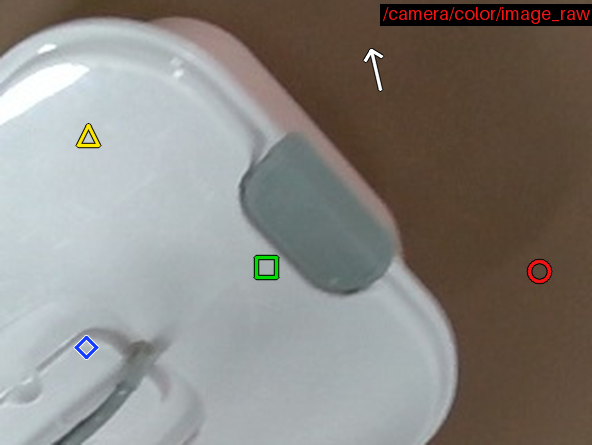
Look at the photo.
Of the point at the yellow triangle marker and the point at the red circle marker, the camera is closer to the point at the yellow triangle marker.
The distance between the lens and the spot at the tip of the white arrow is 47 cm.
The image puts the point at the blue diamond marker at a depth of 38 cm.
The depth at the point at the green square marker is 35 cm.
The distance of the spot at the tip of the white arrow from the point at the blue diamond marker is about 21 cm.
